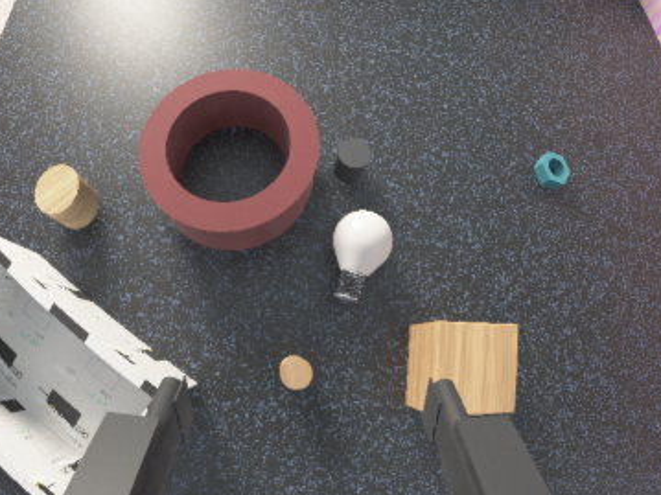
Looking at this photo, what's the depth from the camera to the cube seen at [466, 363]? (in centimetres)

22.7 cm

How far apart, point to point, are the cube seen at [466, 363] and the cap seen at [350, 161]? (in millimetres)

145 mm

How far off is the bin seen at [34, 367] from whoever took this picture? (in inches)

9.4 in

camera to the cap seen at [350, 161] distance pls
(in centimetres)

27.3 cm

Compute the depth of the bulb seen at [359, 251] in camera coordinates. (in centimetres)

25.4 cm

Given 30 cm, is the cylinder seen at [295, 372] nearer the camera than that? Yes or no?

Yes

